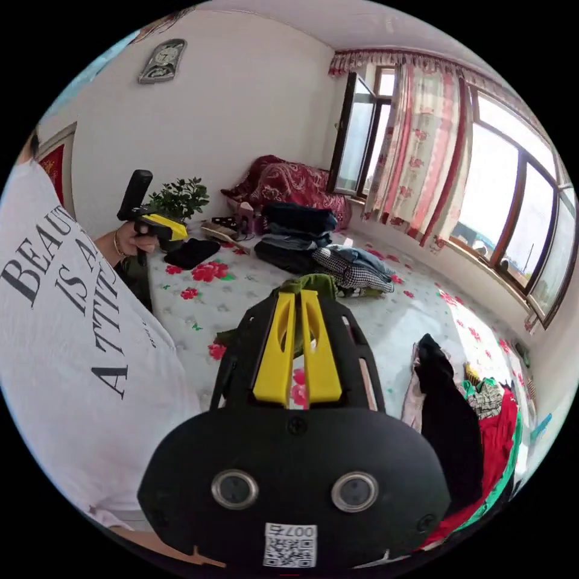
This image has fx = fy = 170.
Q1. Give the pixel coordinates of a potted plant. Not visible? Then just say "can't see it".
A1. (178, 199)

